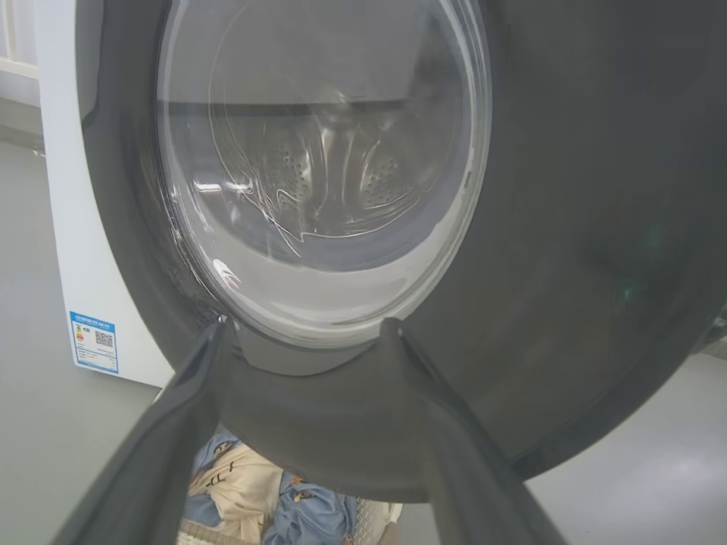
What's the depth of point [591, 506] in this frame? Point [591, 506] is at a depth of 27.7 inches.
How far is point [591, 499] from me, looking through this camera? Point [591, 499] has a depth from the camera of 28.3 inches.
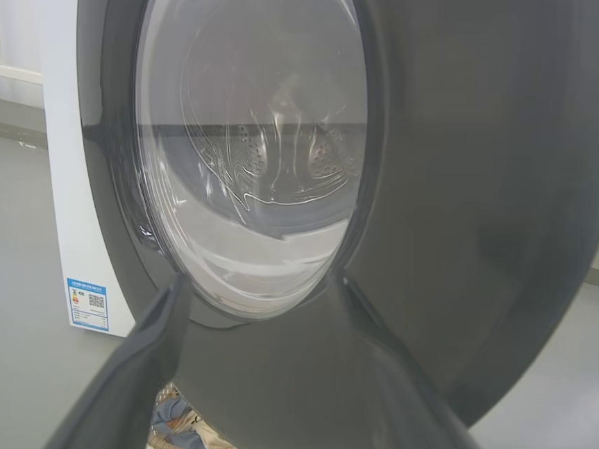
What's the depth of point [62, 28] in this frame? Point [62, 28] is at a depth of 14.7 inches.
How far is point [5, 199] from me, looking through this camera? Point [5, 199] has a depth from the camera of 35.9 inches.
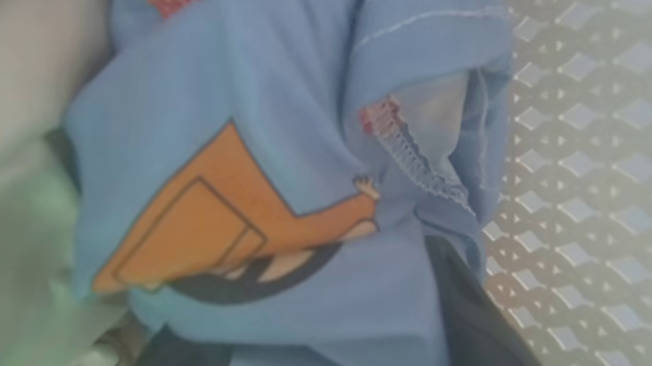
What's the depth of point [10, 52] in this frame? Point [10, 52] is at a depth of 3.3 inches.
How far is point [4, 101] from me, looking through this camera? Point [4, 101] has a depth from the camera of 3.3 inches.
